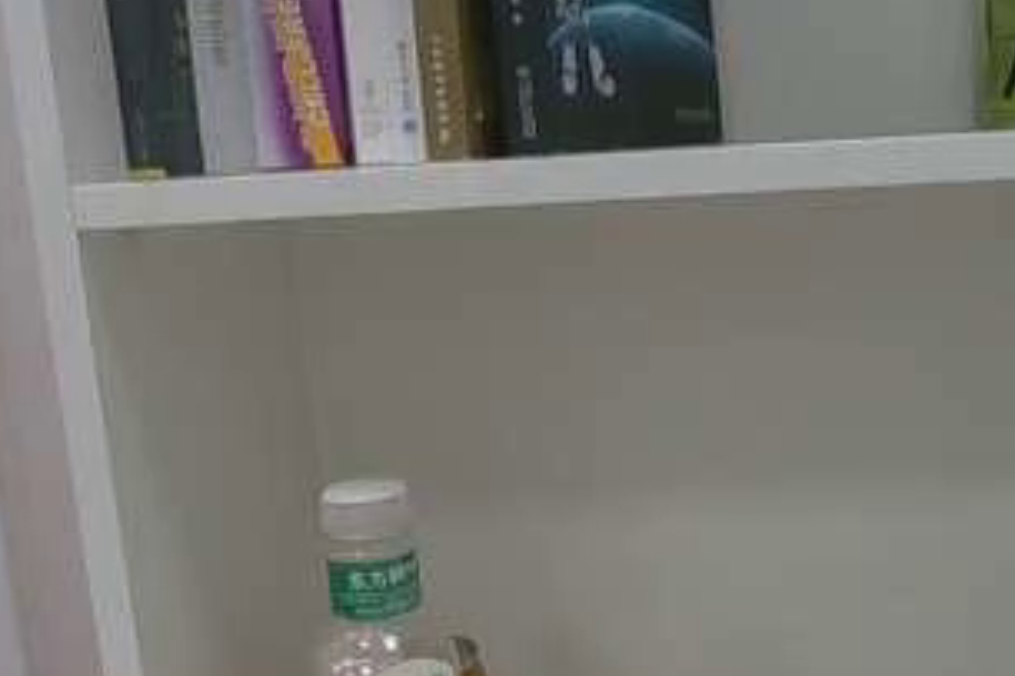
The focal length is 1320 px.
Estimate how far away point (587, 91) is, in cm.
55.7
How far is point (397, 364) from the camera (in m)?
0.741
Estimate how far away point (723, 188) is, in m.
0.487
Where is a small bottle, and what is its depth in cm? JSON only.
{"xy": [377, 551], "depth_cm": 55.2}
